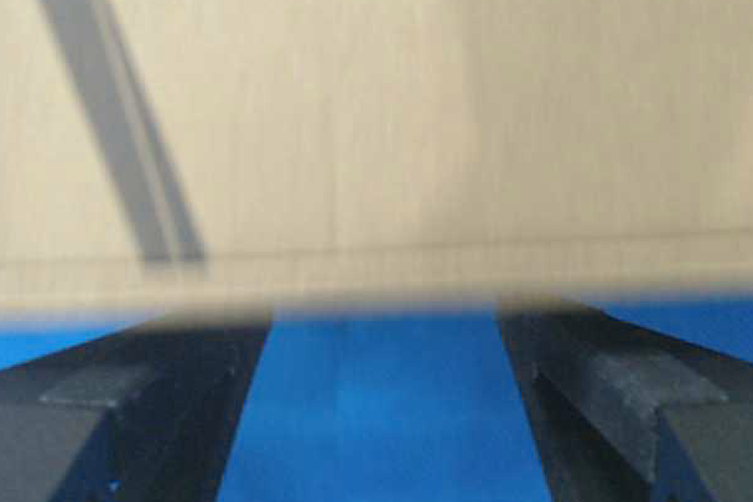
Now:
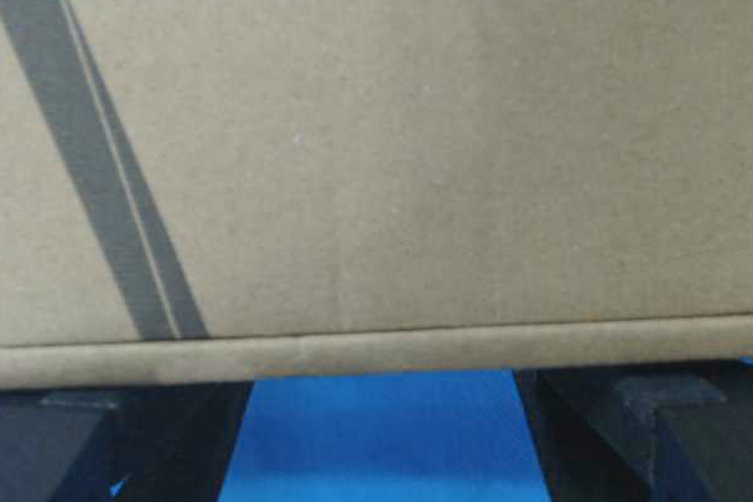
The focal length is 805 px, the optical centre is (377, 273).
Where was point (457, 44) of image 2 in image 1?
out of view
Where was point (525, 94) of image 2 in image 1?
out of view
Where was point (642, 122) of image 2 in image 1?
out of view
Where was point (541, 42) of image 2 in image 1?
out of view
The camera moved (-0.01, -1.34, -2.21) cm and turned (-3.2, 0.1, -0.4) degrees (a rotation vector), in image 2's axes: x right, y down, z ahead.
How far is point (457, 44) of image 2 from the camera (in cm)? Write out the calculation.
Same point in image 1: out of view, so can't triangulate
Depth by eye ~ 7.7 cm
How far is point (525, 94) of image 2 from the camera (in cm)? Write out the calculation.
Same point in image 1: out of view, so can't triangulate
Depth by eye ~ 7.9 cm
